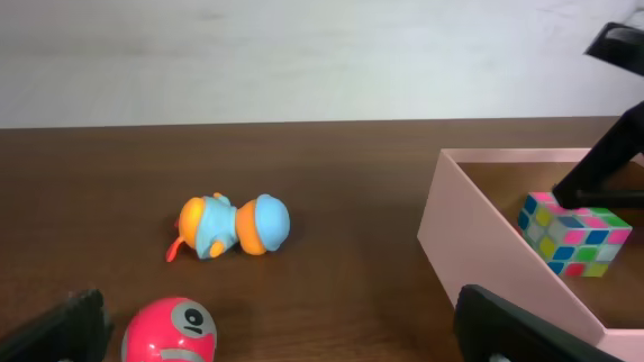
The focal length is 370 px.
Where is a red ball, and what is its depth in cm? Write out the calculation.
Pixel: (170, 334)
Edge pixels: (124, 338), (216, 338)
Apparent size = 216 - 124 = 92 px
True size ~ 5.5 cm
Depth = focal length * true size / apparent size = 370 * 5.5 / 92 = 22.1 cm
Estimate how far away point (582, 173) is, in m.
0.26
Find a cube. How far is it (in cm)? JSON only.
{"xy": [578, 237], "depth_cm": 30.4}
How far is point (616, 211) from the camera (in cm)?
32.4
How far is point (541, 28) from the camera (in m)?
0.59
